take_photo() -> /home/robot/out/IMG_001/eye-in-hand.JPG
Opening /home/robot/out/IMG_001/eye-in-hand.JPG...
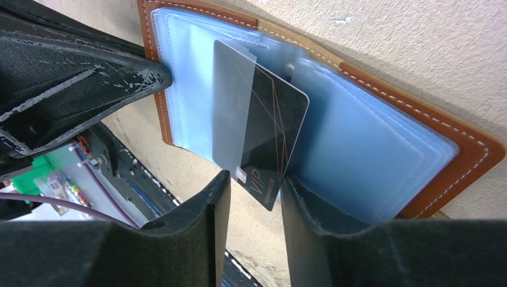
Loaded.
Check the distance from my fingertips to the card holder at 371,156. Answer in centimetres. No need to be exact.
The distance from the fingertips to the card holder at 371,156 is 7 cm.
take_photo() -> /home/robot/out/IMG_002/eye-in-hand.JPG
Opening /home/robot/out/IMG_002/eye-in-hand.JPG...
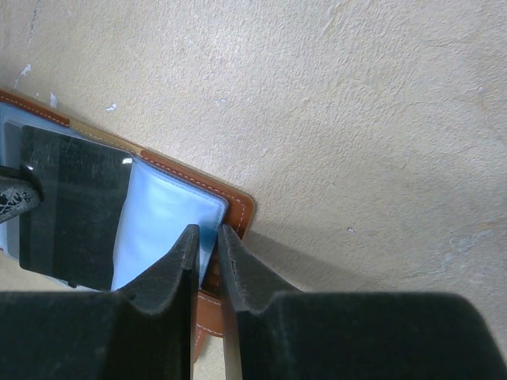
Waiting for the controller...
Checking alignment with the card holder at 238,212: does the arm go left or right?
Horizontally, the card holder at 238,212 is offset from the gripper to the right.
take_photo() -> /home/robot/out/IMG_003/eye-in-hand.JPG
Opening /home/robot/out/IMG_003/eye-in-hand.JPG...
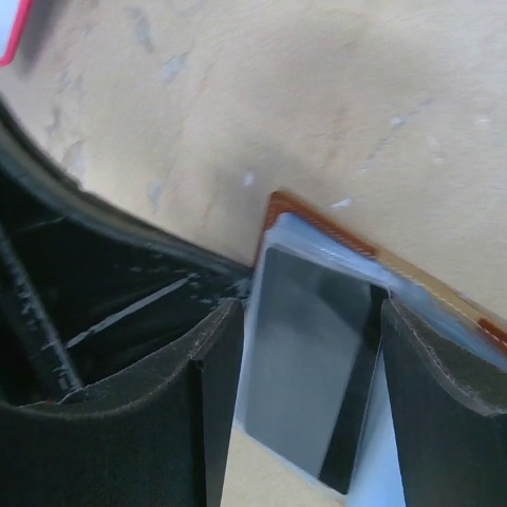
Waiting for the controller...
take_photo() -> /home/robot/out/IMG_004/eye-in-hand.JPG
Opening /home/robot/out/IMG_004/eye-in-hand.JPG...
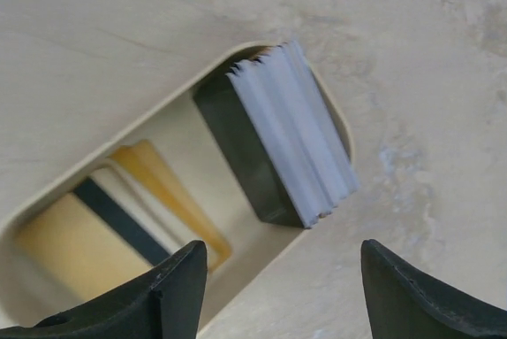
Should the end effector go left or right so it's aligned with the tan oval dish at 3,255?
To bring the tool in line with the tan oval dish at 3,255, nudge it left.
